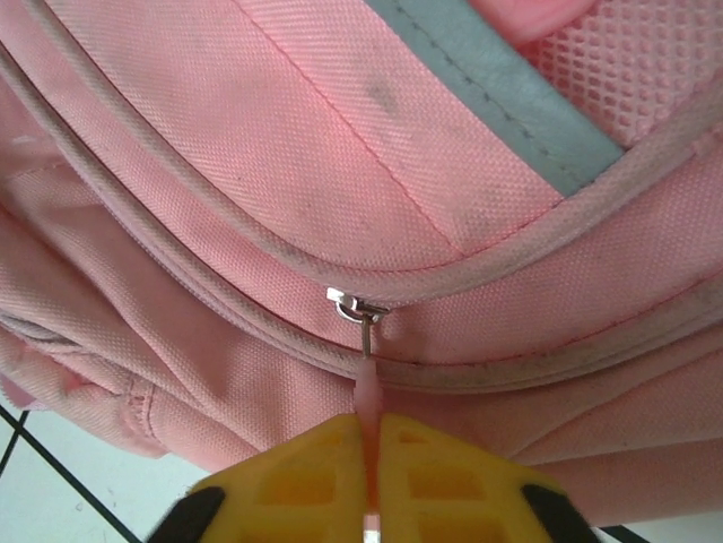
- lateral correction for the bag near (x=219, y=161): left
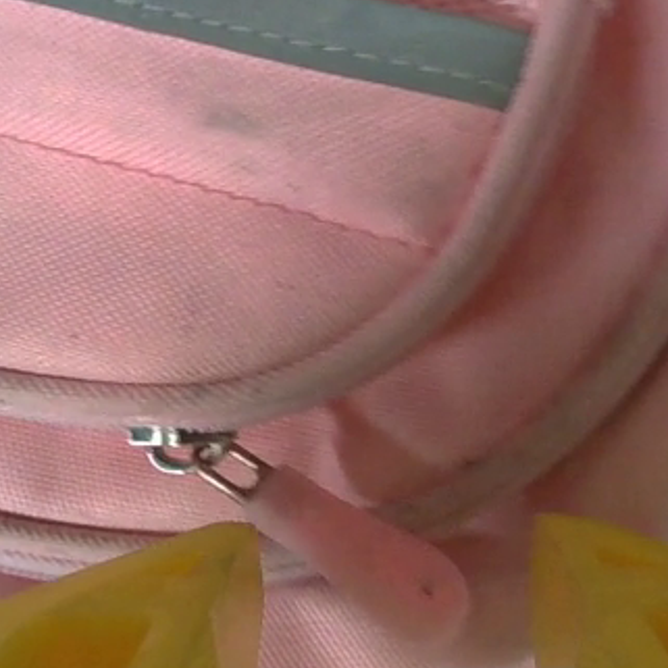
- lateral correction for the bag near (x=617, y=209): right
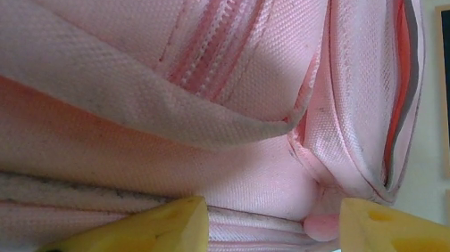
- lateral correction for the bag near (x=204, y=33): left
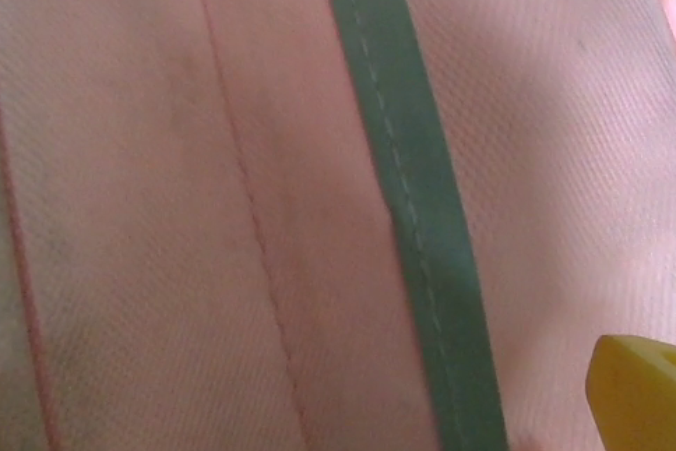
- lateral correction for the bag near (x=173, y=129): left
